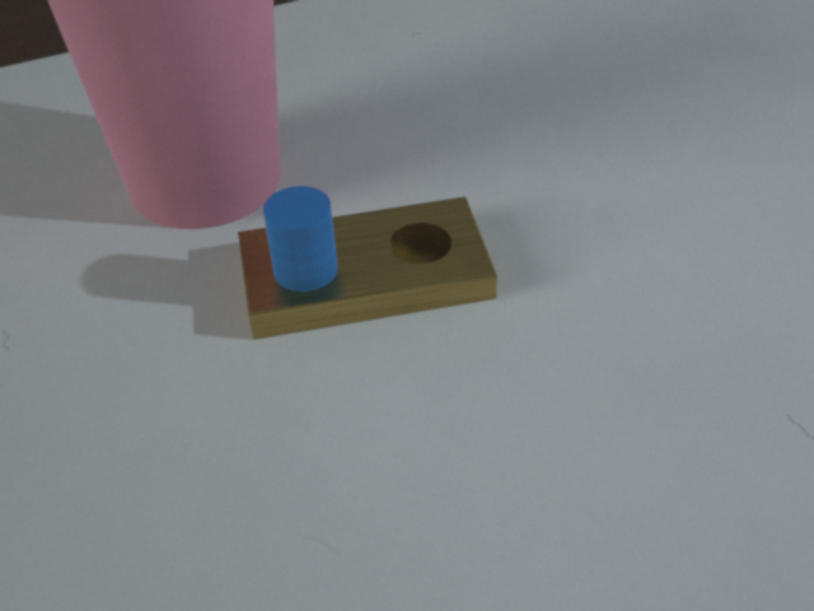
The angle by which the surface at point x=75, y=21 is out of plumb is 5 deg.
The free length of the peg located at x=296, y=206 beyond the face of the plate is 2.2 centimeters.
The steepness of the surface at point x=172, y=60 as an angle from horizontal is 85 deg.
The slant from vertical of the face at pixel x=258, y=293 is 90 deg.
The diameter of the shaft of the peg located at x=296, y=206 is 1.8 centimeters.
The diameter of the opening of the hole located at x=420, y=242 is 1.8 centimeters.
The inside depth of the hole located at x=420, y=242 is 0.7 centimeters.
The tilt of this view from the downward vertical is 46 deg.
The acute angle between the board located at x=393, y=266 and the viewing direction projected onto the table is 81 deg.
